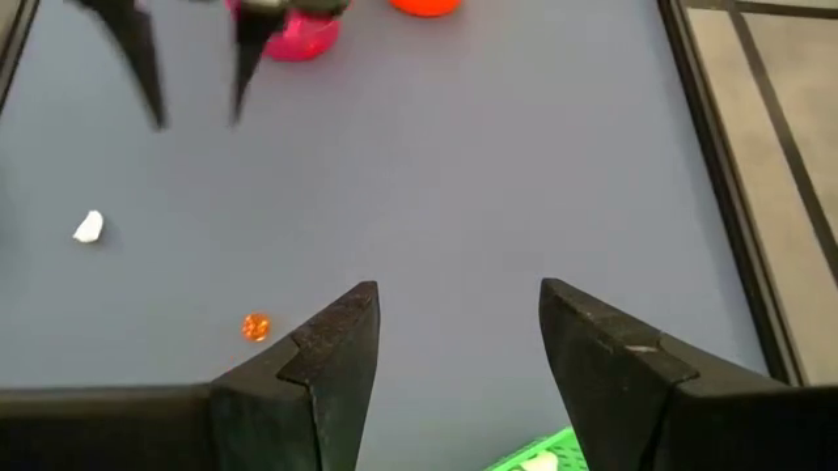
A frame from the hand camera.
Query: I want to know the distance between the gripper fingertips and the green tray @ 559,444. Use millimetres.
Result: My estimate: 269 millimetres.
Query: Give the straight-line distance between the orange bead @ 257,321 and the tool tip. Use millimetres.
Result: About 287 millimetres from the orange bead @ 257,321.
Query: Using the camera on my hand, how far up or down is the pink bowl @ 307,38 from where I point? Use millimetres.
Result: 91 millimetres up.
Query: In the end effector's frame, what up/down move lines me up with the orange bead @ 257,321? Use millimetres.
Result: It's 136 millimetres down.
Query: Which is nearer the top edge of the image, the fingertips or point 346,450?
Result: The fingertips are nearer the top of the image than point 346,450.
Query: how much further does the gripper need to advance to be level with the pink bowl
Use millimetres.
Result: 366 millimetres forward.
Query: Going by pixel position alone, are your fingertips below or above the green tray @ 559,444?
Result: The fingertips appear above the green tray @ 559,444 in the picture.
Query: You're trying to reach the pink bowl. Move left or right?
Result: I'd say left.
